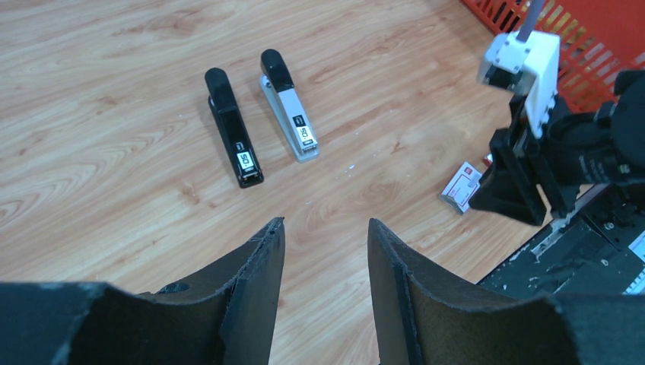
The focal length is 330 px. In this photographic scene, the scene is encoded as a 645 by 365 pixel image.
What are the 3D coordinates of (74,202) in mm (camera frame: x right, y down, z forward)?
(-300, 20, 383)

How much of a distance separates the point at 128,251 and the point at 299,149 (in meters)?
0.232

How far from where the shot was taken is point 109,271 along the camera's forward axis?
36.0 centimetres

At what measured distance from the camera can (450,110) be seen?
1.664 ft

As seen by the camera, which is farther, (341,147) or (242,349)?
(341,147)

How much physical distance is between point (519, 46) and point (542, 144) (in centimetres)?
7.7

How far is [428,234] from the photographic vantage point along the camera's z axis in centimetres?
42.4

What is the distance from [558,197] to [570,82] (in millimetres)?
349

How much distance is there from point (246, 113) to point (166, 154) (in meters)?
0.119

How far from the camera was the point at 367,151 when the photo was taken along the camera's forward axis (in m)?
0.460

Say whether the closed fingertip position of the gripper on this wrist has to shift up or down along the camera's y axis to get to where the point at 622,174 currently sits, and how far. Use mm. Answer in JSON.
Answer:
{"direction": "up", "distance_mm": 25}

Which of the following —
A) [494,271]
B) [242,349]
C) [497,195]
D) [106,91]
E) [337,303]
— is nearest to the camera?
[242,349]

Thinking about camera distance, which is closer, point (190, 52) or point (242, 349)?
point (242, 349)

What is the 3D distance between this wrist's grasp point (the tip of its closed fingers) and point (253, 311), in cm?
7.0

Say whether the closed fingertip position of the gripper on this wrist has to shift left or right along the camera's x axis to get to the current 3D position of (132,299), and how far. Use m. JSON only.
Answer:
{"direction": "left", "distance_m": 0.021}

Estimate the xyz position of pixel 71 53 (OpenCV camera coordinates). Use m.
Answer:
(-0.365, -0.187, 0.461)

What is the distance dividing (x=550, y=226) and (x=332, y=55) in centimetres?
40.5

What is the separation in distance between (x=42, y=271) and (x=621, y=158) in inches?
21.21

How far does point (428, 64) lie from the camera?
53.8 centimetres

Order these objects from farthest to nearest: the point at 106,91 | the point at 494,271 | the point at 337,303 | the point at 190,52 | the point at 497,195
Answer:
1. the point at 190,52
2. the point at 106,91
3. the point at 494,271
4. the point at 337,303
5. the point at 497,195

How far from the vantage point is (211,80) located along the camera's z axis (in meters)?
0.401

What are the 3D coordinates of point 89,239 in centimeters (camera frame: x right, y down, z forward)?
(-27.2, 6.1, 37.0)

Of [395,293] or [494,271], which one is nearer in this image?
[395,293]

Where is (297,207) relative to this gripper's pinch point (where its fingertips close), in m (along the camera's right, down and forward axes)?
(-0.037, 0.010, 0.267)

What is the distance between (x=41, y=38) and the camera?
0.464 metres

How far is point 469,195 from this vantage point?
1.443 ft

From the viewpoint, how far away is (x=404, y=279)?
0.271ft
